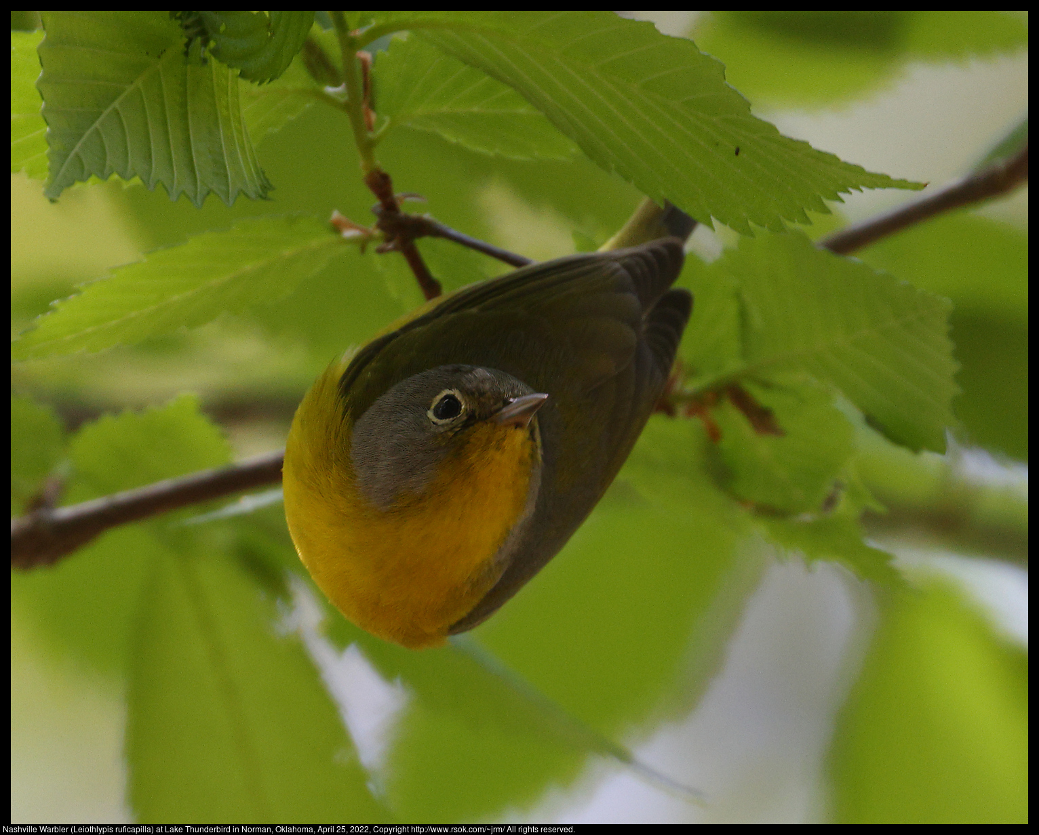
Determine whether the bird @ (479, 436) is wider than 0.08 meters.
No
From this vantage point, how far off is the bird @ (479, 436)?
Depth: 18.2 centimeters.
